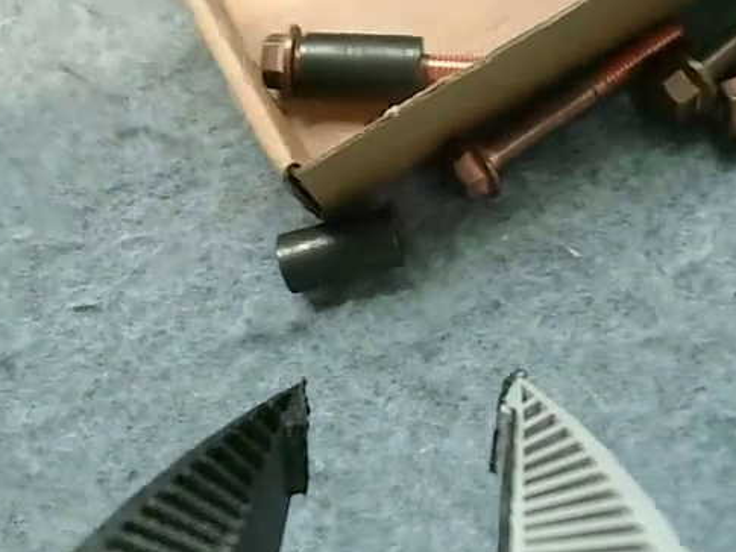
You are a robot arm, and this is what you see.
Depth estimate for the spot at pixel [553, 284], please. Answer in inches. 7.8
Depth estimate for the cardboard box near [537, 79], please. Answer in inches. 7.3
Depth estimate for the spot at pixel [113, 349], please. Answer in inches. 8.3
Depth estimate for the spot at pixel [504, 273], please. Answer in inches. 7.9
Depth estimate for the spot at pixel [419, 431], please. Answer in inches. 7.8
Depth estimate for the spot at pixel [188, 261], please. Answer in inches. 8.3
